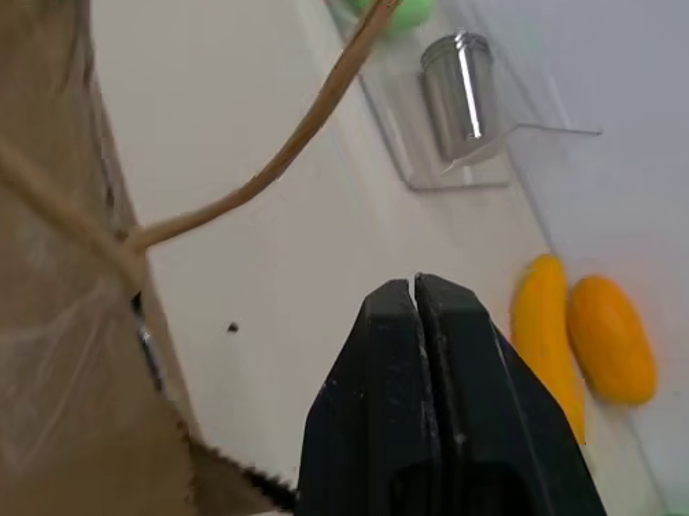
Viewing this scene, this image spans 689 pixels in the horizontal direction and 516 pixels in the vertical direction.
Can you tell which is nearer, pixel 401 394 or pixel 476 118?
pixel 401 394

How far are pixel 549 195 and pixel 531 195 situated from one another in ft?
0.060

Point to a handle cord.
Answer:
(338, 83)

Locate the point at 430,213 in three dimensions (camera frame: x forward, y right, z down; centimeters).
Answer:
(43.0, 6.8, -3.5)

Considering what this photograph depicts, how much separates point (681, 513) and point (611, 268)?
21.8 centimetres

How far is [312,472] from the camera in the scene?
6.2 centimetres

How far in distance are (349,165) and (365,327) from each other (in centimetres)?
31.9

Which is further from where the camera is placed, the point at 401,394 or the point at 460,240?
the point at 460,240

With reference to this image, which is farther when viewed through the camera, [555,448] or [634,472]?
[634,472]

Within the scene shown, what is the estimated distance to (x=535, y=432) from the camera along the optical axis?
0.203 feet

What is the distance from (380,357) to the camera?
0.069 meters

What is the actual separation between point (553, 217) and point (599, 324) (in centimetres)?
11.7

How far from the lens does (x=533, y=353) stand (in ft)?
1.351

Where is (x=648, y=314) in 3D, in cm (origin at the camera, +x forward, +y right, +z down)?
(47.5, 27.1, 5.1)

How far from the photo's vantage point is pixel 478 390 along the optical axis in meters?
0.065

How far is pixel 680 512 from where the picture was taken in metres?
0.469

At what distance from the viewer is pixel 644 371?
1.539ft

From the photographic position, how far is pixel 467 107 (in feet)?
1.497
